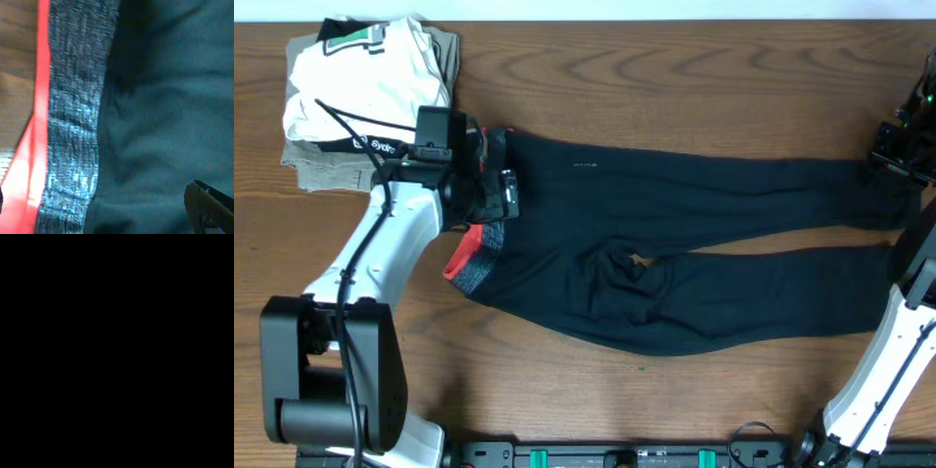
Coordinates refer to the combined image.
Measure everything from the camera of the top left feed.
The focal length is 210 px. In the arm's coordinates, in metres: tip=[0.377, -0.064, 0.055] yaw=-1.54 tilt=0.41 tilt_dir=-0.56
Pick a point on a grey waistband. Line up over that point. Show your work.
Grey waistband: at (74, 131)
Where the gripper would land: (77, 161)
Gap right in the image ≈ -0.001 m
Gap up in the image ≈ 0.019 m
Image right, in the arm's axes = (cos(yaw), sin(yaw)) = (cos(-1.54), sin(-1.54)) = (0.031, -1.000)
Image up, in the arm's axes = (-sin(yaw), cos(yaw)) = (1.000, 0.031)
Move = gap right * image right + gap up * image up = -0.001 * (0.031, -1.000) + 0.019 * (1.000, 0.031) = (0.019, 0.002) m
Target = tip + move = (0.377, -0.064) + (0.019, 0.002) = (0.396, -0.062) m
Length of the move = sqrt(0.019^2 + 0.002^2) = 0.019 m
Lined up to begin with (within 0.02 m)? 0.019 < 0.02, so yes
